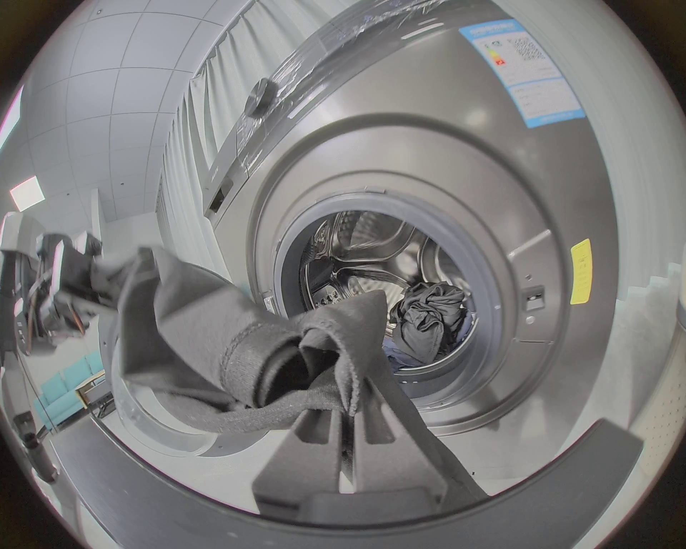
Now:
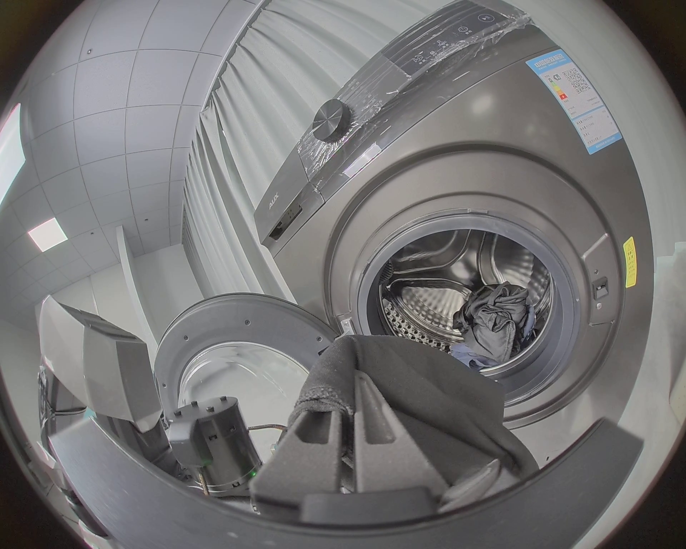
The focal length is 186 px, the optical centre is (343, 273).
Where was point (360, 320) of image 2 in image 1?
[277, 298]
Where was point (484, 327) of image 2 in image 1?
[411, 325]
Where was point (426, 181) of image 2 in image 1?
[332, 157]
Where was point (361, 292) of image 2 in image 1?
[275, 269]
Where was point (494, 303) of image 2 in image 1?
[426, 301]
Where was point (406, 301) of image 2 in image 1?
[350, 291]
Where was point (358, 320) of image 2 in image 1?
[275, 298]
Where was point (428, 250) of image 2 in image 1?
[373, 240]
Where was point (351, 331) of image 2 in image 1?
[272, 310]
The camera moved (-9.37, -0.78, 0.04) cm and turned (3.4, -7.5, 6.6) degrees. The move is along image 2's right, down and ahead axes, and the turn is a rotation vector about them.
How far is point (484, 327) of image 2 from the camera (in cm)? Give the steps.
In image 1: (411, 325)
Lens distortion: too large to triangulate
Depth by eye ~ 29.8 cm
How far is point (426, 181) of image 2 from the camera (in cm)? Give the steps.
In image 1: (332, 157)
Lens distortion: too large to triangulate
Depth by eye ~ 18.3 cm
